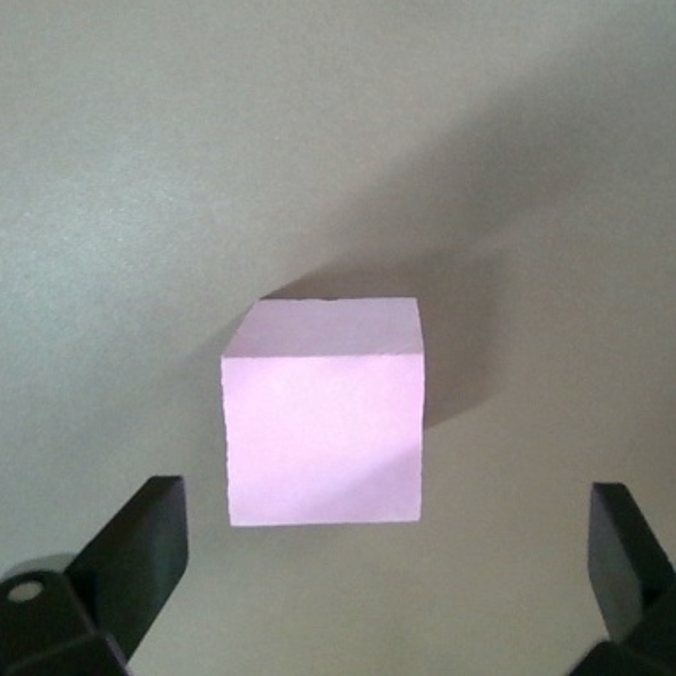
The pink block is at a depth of 8.5 inches.
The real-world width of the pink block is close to 2.5 inches.
